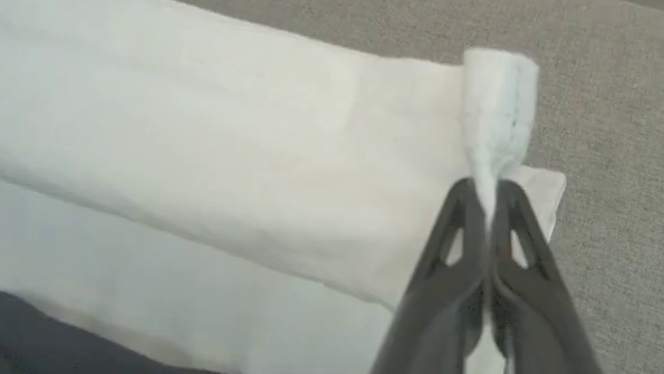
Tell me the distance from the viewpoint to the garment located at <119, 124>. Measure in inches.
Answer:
~5.9 in
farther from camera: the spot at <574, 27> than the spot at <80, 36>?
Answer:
yes
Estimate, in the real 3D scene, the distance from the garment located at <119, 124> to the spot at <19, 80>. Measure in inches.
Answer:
~1.4 in
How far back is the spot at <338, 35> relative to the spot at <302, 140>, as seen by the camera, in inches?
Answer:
~6.3 in
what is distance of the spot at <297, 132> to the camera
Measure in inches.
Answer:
~5.0 in
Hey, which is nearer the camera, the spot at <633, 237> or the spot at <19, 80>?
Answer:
the spot at <19, 80>
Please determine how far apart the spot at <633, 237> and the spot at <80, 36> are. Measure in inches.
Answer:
~7.9 in
